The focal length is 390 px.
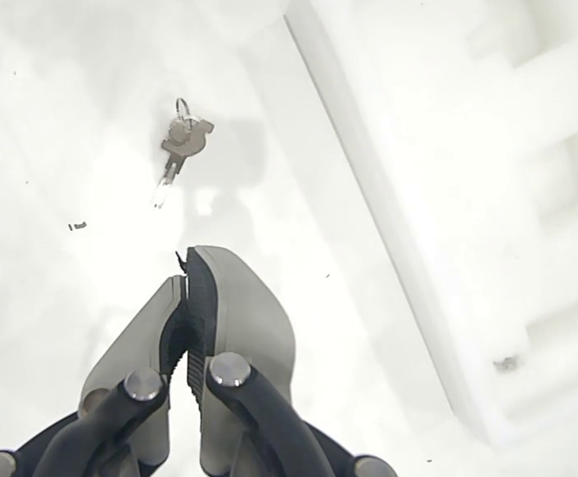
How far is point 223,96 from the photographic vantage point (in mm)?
245

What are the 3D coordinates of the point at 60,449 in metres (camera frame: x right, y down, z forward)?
(-0.041, 0.039, 0.061)

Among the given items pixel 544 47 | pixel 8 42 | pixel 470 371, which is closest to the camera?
pixel 8 42

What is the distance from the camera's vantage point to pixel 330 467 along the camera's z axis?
71mm

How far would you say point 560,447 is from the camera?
0.339 m

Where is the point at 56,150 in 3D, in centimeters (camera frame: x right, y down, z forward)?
(-14.8, -5.7, 22.9)

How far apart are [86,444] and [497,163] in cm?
25.3

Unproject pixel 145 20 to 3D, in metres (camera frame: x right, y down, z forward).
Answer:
(-0.085, -0.131, 0.228)

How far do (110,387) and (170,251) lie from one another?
0.183 meters

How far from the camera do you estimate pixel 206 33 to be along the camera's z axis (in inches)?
9.32

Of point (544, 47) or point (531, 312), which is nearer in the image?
point (544, 47)

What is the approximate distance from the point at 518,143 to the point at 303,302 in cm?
15.6

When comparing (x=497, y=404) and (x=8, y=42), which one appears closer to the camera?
(x=8, y=42)

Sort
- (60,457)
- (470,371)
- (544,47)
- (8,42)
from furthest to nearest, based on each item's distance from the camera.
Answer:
(470,371), (544,47), (8,42), (60,457)

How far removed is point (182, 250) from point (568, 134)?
23.9 centimetres

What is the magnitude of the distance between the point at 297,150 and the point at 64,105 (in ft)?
0.490

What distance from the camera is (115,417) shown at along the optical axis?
69mm

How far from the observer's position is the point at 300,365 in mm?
286

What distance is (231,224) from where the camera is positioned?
259 mm

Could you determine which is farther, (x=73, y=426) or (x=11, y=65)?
(x=11, y=65)

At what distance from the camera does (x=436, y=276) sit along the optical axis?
24.9 cm

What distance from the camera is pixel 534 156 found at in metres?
0.255

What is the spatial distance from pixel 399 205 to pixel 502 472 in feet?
0.847
